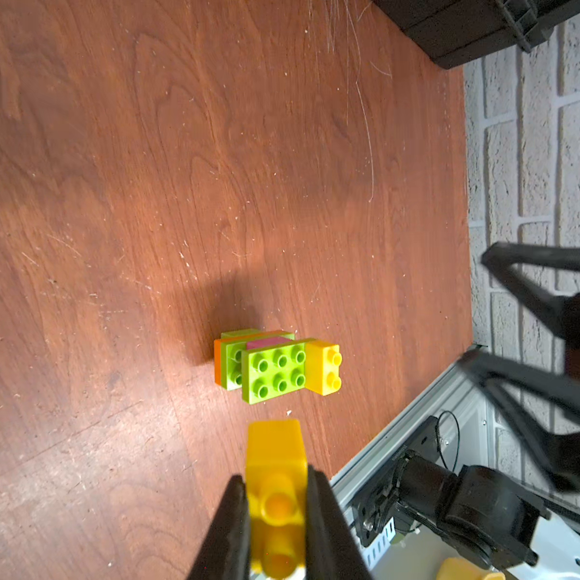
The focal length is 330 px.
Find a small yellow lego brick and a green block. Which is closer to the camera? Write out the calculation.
Small yellow lego brick: pixel (277, 464), depth ≈ 7.9 cm
Green block: pixel (274, 365), depth ≈ 22.6 cm
Comparison: 7.9 < 22.6
Answer: small yellow lego brick
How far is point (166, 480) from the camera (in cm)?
25.4
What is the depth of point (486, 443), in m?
0.660
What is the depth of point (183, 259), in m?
0.246
